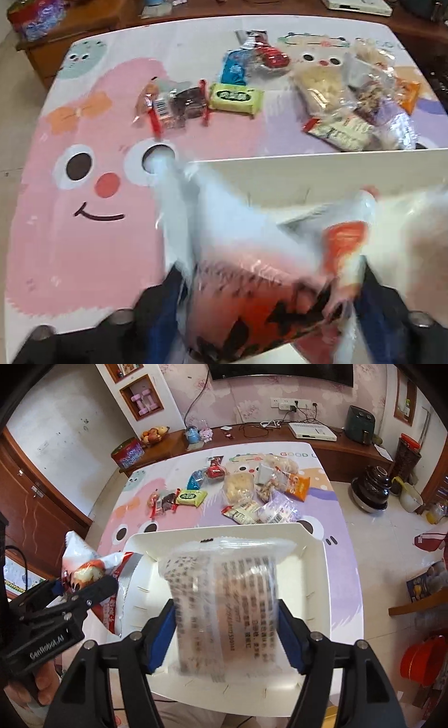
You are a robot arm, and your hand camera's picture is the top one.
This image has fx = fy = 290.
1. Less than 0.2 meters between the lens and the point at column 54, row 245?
Nope.
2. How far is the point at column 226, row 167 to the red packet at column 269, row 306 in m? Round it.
0.16
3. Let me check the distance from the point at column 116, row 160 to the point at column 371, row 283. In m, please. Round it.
0.33
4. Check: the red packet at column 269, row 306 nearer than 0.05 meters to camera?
Nope.
